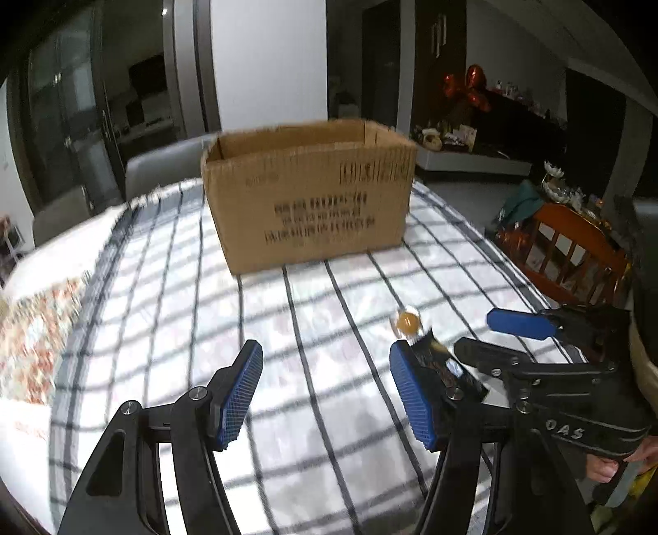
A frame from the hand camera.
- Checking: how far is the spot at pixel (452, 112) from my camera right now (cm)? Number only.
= 196.8
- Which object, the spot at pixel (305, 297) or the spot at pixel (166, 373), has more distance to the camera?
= spot at pixel (305, 297)
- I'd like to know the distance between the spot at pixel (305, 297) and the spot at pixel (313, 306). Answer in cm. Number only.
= 1.6
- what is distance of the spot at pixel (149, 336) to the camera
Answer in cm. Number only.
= 24.3
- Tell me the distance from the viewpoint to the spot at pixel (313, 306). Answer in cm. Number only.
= 27.6
